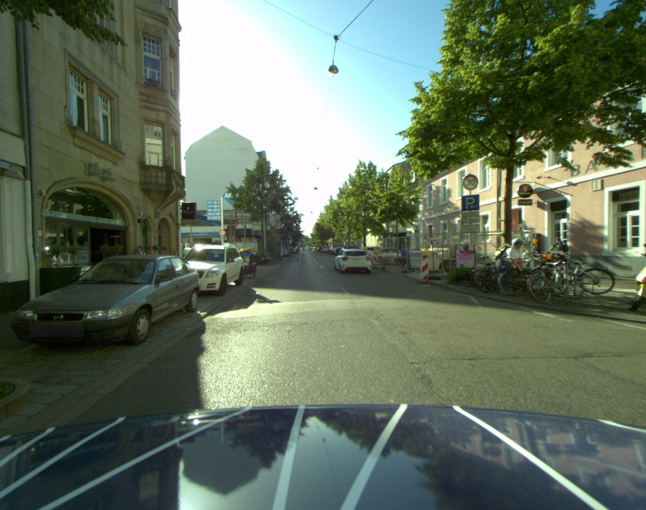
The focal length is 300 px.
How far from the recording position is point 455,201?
25445 mm

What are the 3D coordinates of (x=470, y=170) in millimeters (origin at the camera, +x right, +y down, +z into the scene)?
(10908, -6273, 23336)

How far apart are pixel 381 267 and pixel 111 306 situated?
1735 cm

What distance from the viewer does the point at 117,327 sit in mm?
4125

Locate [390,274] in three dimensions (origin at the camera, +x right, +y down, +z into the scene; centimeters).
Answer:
(367, 106, 1696)

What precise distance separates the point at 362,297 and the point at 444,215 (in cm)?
2100

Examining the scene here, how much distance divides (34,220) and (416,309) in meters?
9.98

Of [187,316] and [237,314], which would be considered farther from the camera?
[237,314]

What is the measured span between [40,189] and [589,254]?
20.2m

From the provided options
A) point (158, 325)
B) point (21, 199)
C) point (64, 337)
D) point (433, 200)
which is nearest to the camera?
point (64, 337)

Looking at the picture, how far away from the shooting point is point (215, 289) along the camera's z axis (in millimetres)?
9132

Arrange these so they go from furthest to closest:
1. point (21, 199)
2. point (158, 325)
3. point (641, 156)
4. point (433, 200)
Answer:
1. point (433, 200)
2. point (641, 156)
3. point (21, 199)
4. point (158, 325)

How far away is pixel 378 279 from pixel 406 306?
628 centimetres

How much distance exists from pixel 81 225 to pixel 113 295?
21.2 ft

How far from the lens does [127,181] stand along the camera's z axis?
11.6 meters

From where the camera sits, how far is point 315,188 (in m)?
29.1

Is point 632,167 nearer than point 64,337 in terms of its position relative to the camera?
No

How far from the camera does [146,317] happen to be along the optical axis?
4.90m

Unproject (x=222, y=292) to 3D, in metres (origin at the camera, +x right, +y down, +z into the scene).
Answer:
(-3.33, 1.24, 9.64)

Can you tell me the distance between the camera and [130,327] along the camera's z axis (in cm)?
440

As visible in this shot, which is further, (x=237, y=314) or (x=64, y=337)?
(x=237, y=314)

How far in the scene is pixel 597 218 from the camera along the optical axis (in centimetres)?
1363

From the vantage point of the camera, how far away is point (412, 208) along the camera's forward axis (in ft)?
74.0
